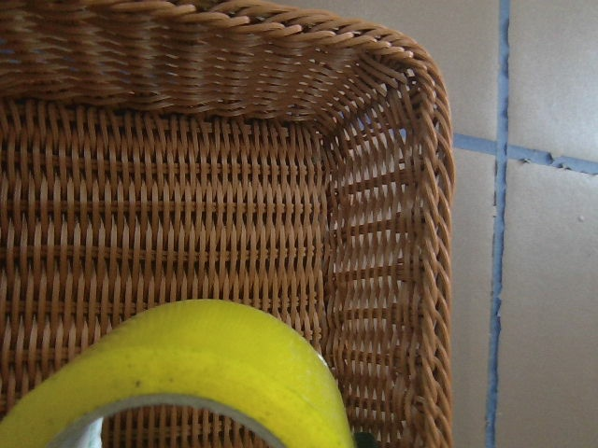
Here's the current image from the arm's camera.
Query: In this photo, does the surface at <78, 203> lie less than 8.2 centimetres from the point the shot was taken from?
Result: Nope.
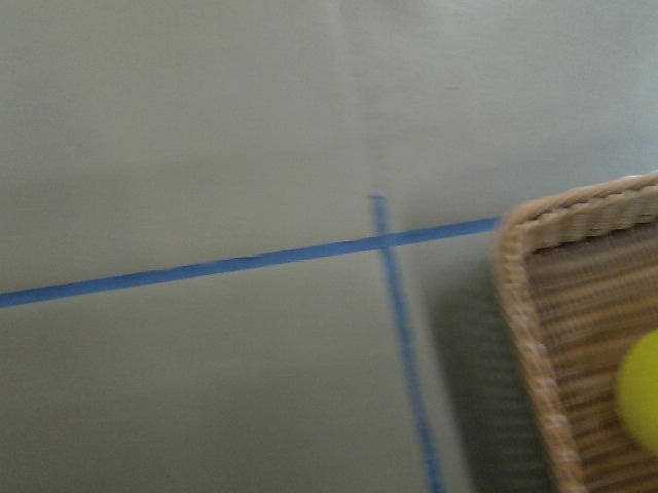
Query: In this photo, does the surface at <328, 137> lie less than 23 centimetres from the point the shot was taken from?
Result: Nope.
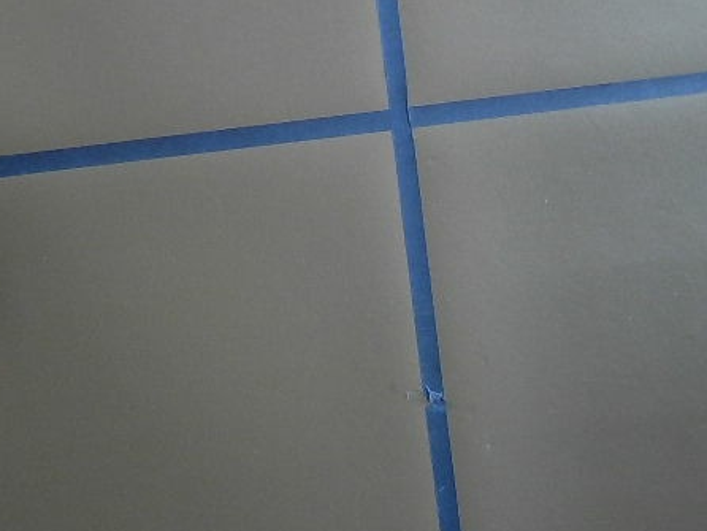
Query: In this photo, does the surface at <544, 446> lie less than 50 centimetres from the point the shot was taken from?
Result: Yep.
